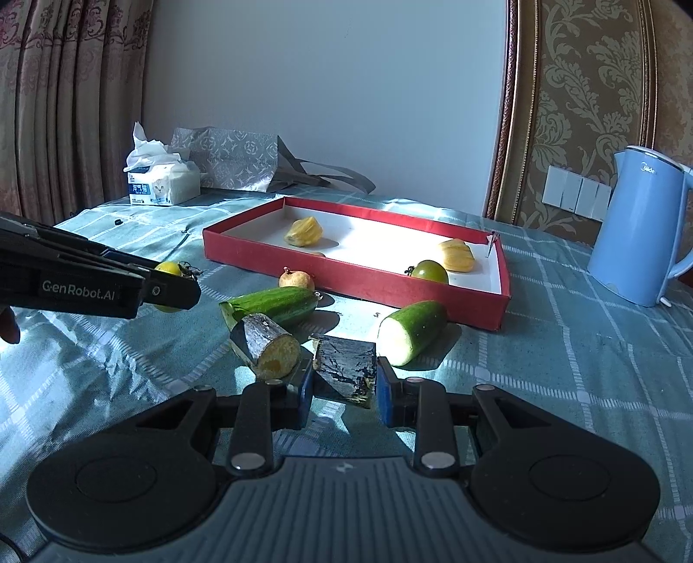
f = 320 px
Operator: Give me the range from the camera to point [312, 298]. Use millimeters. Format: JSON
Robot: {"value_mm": 252}
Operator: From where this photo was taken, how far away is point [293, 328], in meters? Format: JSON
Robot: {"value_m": 0.248}
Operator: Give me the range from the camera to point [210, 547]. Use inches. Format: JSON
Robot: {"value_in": 1.3}
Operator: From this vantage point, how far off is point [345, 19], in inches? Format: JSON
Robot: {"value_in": 25.2}
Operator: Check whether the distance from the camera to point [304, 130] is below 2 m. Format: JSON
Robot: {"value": true}
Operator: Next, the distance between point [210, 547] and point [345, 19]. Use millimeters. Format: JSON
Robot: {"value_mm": 966}
